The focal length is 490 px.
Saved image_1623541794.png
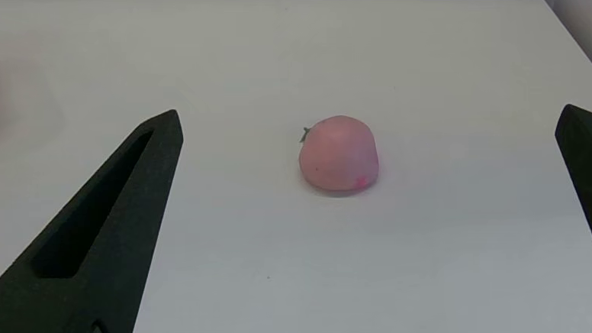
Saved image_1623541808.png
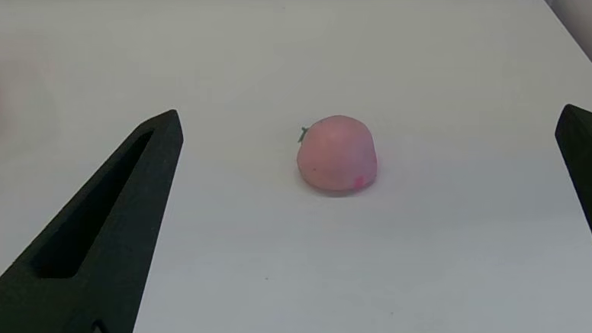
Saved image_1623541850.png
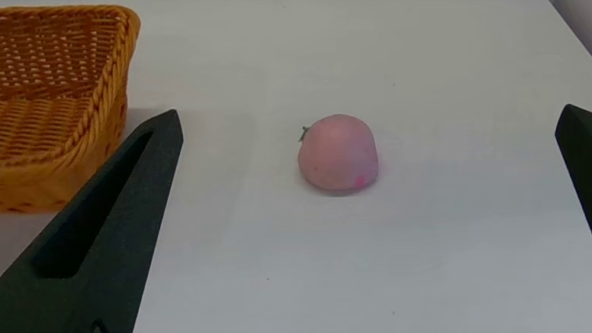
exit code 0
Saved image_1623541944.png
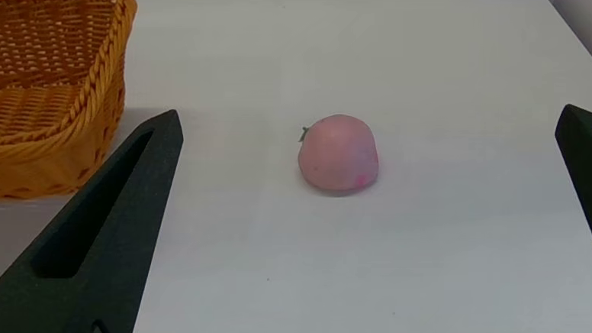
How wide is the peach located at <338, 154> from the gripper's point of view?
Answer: 57 mm
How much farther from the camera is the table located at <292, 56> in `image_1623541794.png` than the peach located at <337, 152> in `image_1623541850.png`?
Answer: 191 mm
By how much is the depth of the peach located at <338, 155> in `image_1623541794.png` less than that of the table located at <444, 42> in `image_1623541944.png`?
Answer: 205 mm
